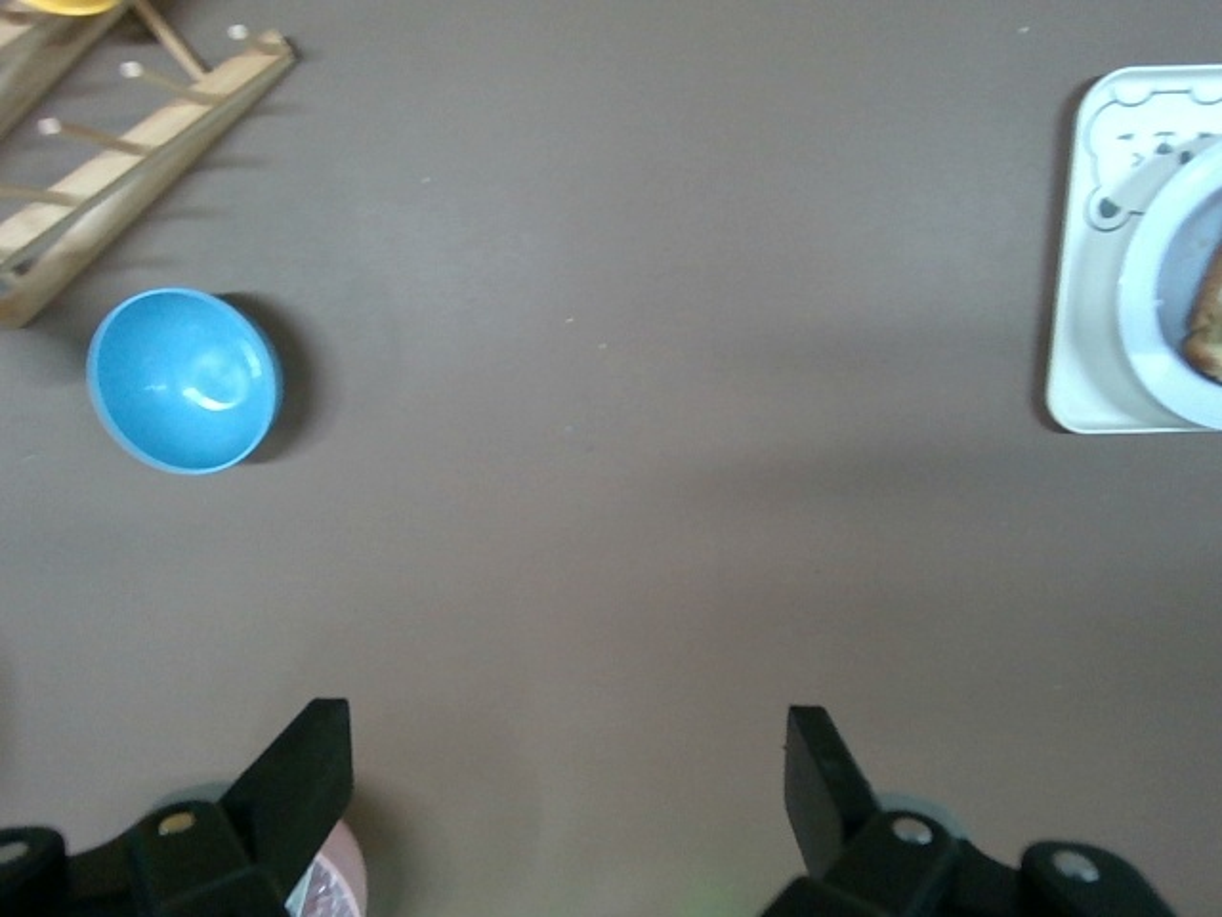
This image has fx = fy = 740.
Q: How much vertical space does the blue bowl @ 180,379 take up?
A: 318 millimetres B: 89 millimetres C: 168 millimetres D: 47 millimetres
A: D
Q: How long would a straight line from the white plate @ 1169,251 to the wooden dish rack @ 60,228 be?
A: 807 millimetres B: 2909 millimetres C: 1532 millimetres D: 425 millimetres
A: A
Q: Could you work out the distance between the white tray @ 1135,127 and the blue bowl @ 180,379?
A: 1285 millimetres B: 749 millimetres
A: B
